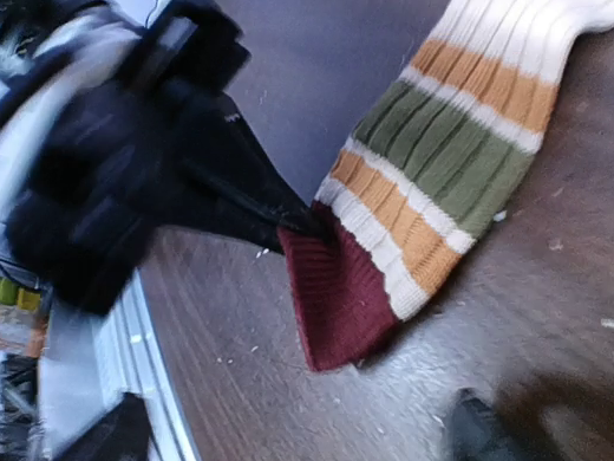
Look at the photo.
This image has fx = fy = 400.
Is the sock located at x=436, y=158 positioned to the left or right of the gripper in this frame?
Right, that's it.
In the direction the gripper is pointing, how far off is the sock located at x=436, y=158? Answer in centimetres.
It's 7.1cm.
